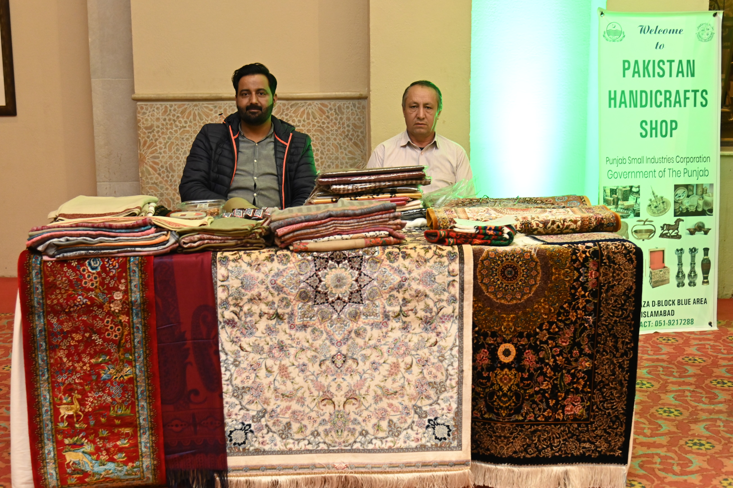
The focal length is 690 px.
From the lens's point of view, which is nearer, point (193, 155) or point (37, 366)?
point (37, 366)

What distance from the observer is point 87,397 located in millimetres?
2271

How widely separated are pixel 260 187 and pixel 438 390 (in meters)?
1.91

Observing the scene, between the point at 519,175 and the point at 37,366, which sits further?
the point at 519,175

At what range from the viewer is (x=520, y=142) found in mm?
5010

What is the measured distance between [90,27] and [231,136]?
2243mm

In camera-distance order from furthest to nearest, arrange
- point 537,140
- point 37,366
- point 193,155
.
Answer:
point 537,140 → point 193,155 → point 37,366

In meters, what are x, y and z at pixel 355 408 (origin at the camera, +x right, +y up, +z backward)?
(-0.04, -0.55, -2.31)

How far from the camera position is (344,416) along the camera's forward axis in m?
2.31

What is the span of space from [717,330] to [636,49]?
5.98 ft

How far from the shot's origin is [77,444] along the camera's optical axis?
229 centimetres

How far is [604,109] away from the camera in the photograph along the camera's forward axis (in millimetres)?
4356

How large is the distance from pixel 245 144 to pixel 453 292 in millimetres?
1962

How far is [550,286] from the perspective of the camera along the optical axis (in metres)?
2.32

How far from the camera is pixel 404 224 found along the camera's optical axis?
244 centimetres

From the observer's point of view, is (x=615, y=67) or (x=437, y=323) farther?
(x=615, y=67)

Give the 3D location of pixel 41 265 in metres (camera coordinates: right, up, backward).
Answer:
(-1.06, -0.07, -2.22)

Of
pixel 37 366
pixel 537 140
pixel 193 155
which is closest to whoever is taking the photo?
pixel 37 366

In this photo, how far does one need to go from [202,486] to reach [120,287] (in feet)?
2.37

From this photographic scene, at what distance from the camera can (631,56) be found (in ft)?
14.3

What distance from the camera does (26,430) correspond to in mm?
2280

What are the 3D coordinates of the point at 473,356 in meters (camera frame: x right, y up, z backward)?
(0.36, -0.38, -2.36)

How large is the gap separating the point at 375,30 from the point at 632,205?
2029 mm
